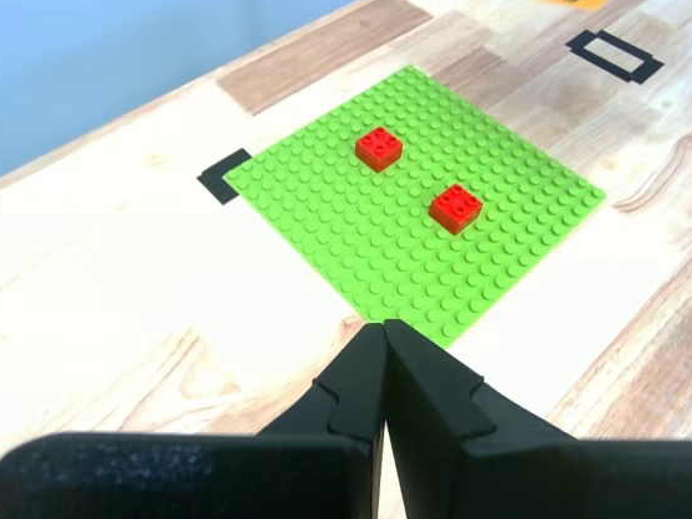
The spot at pixel (375, 358) or the spot at pixel (547, 214): which one is nearer the camera?
the spot at pixel (375, 358)
If you stretched a string from the spot at pixel (114, 286) straight to the plate @ (353, 229), how long would it be? Measure in meters. Roughly is fine.
approx. 0.20 m
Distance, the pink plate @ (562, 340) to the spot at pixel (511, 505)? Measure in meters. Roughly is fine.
not in this picture
